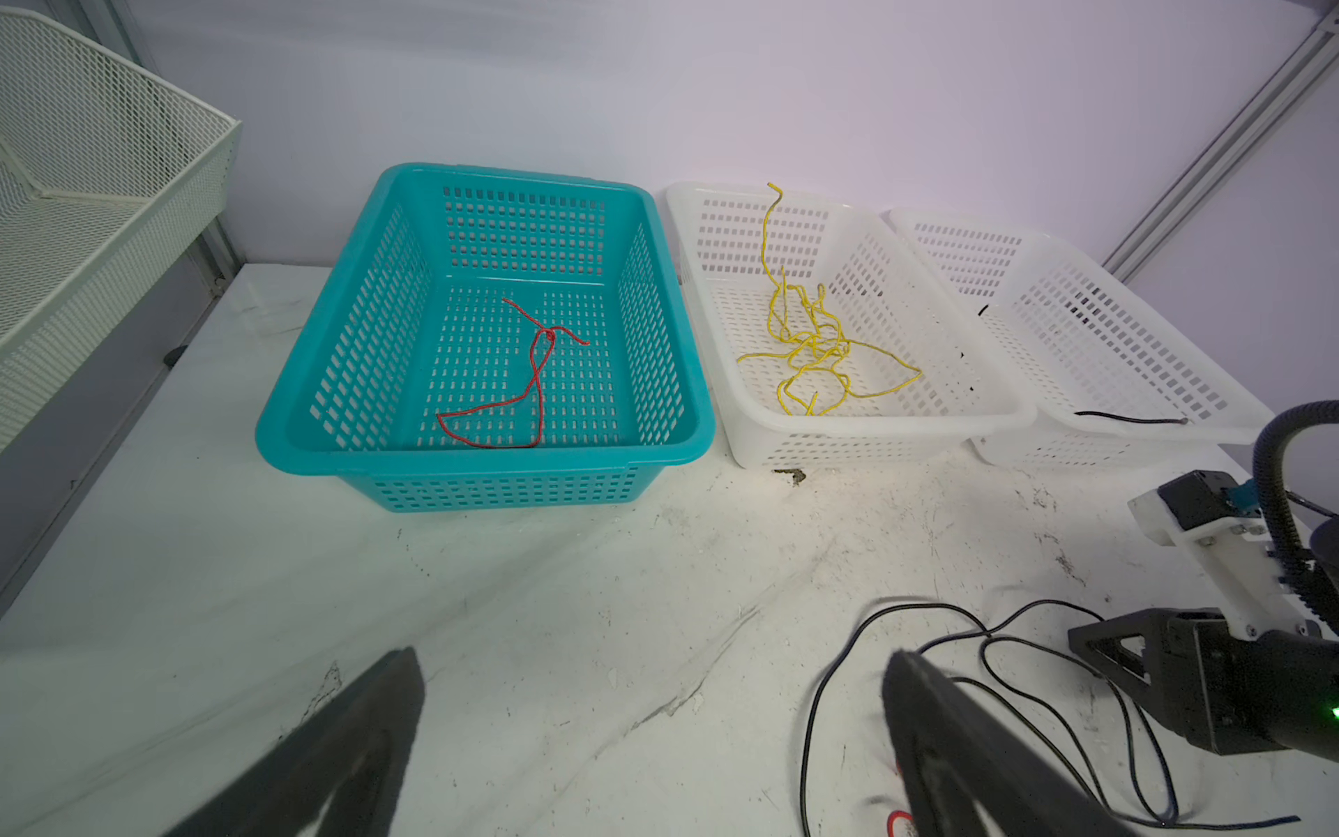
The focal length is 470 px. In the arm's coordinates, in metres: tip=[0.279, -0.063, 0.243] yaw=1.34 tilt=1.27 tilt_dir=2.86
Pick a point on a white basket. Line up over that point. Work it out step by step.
White basket: at (114, 146)
Spot straight below the gripper: below the picture
Gap right in the picture ≈ -0.324 m
Gap up in the picture ≈ 0.283 m
Picture right, in the arm's axes = (cos(yaw), sin(yaw)) = (cos(1.34), sin(1.34)) = (0.229, 0.973)
Picture up, in the arm's axes = (-sin(yaw), cos(yaw)) = (-0.973, 0.229)
Move = gap right × picture right + gap up × picture up = -0.324 × (0.229, 0.973) + 0.283 × (-0.973, 0.229) = (-0.350, -0.250) m
Goal = tip + move = (0.279, -0.063) + (-0.350, -0.250) = (-0.071, -0.313) m
Length of the move = √((-0.350)² + (-0.250)²) = 0.430 m
Lined up before the move (within 0.02 m)? 0.430 ≥ 0.02, so no
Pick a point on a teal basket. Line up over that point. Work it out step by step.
Teal basket: at (411, 347)
Spot straight below the gripper: below the picture
Gap right in the picture ≈ -0.192 m
Gap up in the picture ≈ 0.318 m
Picture right, in the arm's axes = (cos(yaw), sin(yaw)) = (cos(1.34), sin(1.34)) = (0.229, 0.973)
Picture up, in the arm's axes = (-sin(yaw), cos(yaw)) = (-0.973, 0.229)
Move = gap right × picture right + gap up × picture up = -0.192 × (0.229, 0.973) + 0.318 × (-0.973, 0.229) = (-0.353, -0.114) m
Goal = tip + move = (0.279, -0.063) + (-0.353, -0.114) = (-0.074, -0.177) m
Length of the move = √((-0.353)² + (-0.114)²) = 0.371 m
Lined up before the move (within 0.02 m)? 0.371 ≥ 0.02, so no
